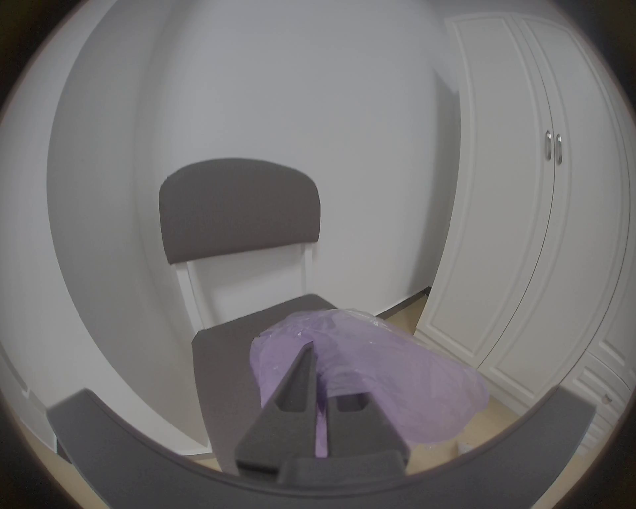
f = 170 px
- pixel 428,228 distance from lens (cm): 93.8
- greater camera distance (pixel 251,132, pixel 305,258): pixel 305,258
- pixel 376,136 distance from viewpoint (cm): 53.3
